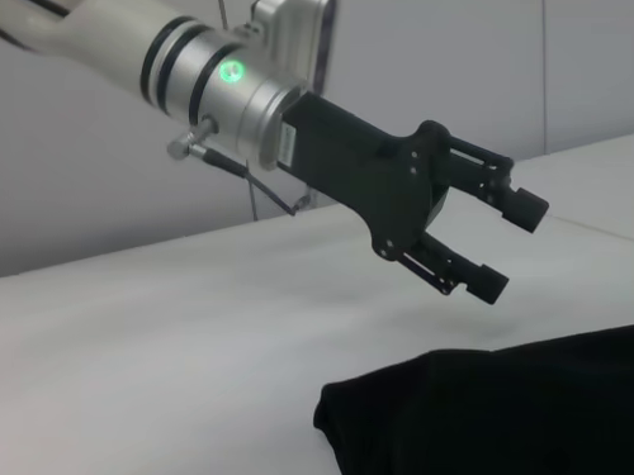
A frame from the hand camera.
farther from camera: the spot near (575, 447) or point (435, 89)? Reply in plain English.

It would be point (435, 89).

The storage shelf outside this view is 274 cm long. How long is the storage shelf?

274 cm

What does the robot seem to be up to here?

Probably handling a piece of dark fabric

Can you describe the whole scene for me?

A silver robot arm with a black two-fingered gripper reaches in from the upper left over a broad white surface. A black, cloth-like item lies at the lower right. Behind them is a plain grey backdrop with thin vertical lines.

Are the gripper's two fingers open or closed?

The two fingers are open, with a gap between them.

